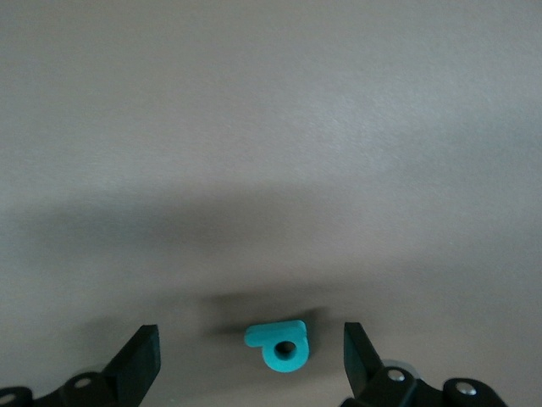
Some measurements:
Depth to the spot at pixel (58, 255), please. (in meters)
0.169 m.
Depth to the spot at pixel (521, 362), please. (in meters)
0.177 m.
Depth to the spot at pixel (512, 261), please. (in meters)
0.171 m.
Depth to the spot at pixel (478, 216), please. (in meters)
0.169 m.
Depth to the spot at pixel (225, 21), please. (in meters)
0.158 m.
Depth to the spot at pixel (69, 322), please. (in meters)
0.173 m.
